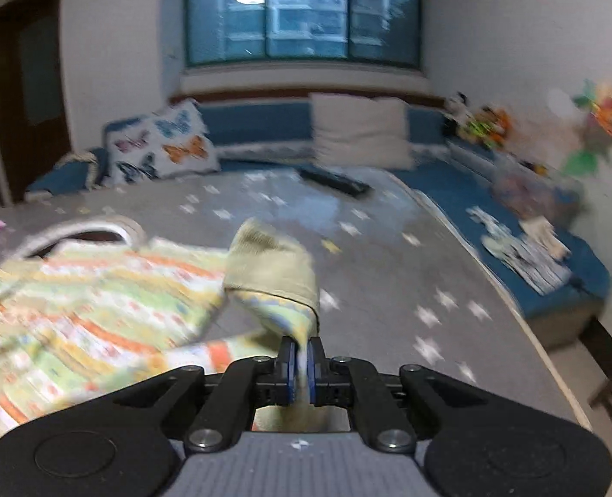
1. Looking at this photo, is the spot at pixel <335, 159> or the spot at pixel <80, 369> farther from where the picture was taken?
A: the spot at pixel <80, 369>
B: the spot at pixel <335, 159>
B
2. Out of the spot at pixel <144, 223> and the spot at pixel <119, 159>, which is closer in?
A: the spot at pixel <144, 223>
B: the spot at pixel <119, 159>
A
3. Could you estimate how far the spot at pixel <362, 288> is from the camera?
A: 3.1 inches
B: 6.4 inches
C: 27.0 inches
D: 13.1 inches
D
4. Determine the distance from the spot at pixel <362, 288> to the spot at pixel <335, 159>.
A: 61.0 inches
B: 122.6 inches
A
5. Assess if the spot at pixel <209, 52> is at a larger distance from the camera than the spot at pixel <70, 272>.
A: Yes
B: No
A
